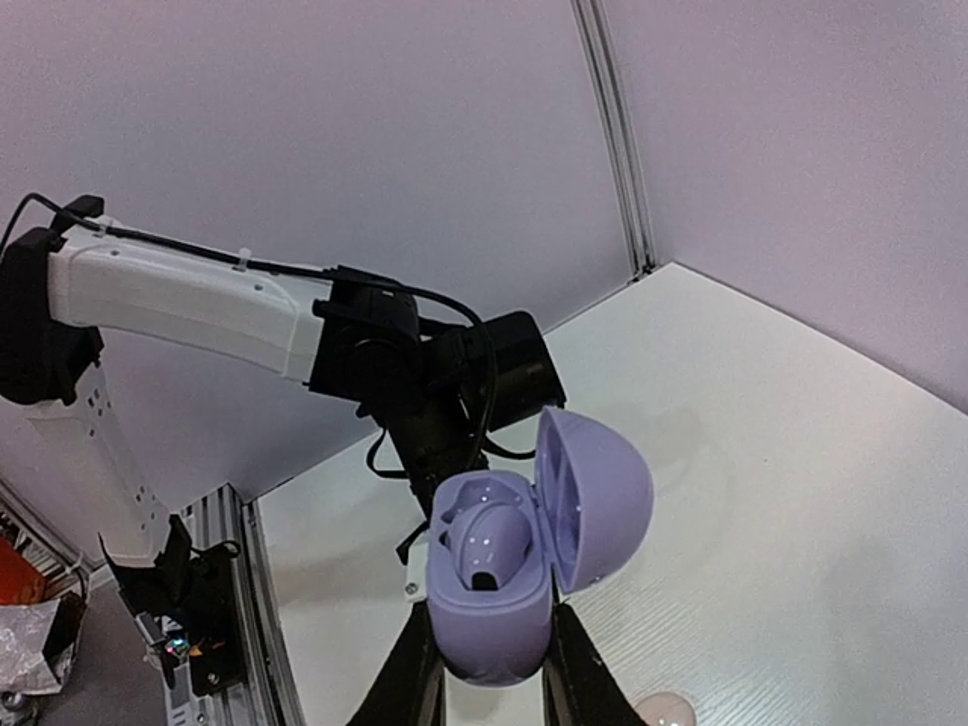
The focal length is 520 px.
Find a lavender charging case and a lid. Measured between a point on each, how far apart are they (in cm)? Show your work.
Lavender charging case: pixel (505, 536), depth: about 8.0 cm
Lid: pixel (593, 480), depth: about 8.4 cm
Offset across the image: about 1.7 cm
Depth offset = 8.4 - 8.0 = 0.4 cm
Total distance = sqrt(offset across the image^2 + depth offset^2) = sqrt(1.7^2 + 0.4^2) = 1.7 cm
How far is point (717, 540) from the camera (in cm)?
39.9
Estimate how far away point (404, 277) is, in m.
0.66
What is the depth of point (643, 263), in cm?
81.0
